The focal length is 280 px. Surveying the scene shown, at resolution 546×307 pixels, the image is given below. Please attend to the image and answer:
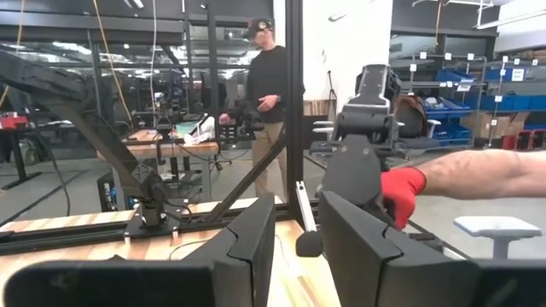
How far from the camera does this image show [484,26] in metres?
4.127

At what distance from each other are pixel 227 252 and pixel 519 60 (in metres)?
5.196

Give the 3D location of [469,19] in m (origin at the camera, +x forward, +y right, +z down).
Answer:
(4.163, 2.970, -2.090)

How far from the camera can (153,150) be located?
1705mm

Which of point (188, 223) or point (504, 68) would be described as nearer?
point (188, 223)

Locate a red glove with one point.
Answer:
[401,189]

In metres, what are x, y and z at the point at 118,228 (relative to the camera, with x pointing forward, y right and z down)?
(0.711, -0.407, 0.187)

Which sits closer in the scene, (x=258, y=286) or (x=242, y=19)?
(x=258, y=286)

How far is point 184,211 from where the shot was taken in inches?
30.63

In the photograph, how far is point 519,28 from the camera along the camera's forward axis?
4.025 metres

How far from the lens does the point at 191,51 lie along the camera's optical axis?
3.341m

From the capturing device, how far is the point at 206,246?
6.4cm

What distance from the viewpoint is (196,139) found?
191.1cm

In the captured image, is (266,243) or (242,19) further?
(242,19)

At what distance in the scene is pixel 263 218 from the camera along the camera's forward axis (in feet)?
0.261

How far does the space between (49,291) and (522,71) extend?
5.213 meters

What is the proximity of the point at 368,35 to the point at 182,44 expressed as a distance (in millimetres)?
2352

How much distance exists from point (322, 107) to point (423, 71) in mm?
1553
